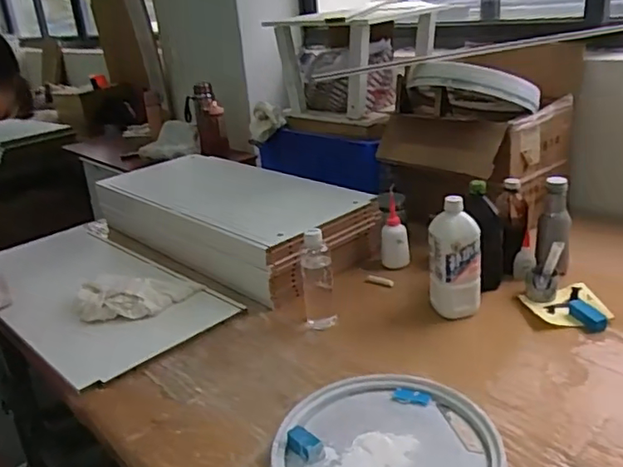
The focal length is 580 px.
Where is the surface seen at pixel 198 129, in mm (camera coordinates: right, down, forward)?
(-428, -393, 2185)

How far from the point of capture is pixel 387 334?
1105mm

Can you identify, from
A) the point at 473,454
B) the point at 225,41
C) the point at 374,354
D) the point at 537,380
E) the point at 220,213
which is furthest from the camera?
the point at 225,41

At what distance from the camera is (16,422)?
1.712 metres

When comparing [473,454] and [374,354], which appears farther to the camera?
[374,354]

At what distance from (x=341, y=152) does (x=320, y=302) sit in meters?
0.729

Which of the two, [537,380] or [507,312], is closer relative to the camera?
[537,380]

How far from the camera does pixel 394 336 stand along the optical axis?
3.607ft

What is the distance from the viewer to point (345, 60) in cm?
152.8

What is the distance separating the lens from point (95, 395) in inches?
38.11

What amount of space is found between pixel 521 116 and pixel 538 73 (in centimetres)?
32.8

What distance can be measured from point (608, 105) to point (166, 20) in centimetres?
175.5

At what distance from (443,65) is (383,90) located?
34.4 cm

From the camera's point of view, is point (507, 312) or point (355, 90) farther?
point (355, 90)

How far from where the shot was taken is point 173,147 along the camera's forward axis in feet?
7.130

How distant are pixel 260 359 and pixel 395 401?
279 mm

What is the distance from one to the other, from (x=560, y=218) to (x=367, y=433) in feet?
2.114

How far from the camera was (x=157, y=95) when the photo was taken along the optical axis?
2622mm

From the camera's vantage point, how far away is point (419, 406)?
2.763 ft

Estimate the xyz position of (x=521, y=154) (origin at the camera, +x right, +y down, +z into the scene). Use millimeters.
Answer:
(495, -185, 1368)

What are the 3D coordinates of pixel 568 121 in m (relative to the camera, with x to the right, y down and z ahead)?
(0.642, -0.279, 1.447)

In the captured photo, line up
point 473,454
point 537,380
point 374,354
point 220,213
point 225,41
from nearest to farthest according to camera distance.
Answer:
point 473,454, point 537,380, point 374,354, point 220,213, point 225,41

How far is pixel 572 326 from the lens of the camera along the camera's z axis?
1.044 metres
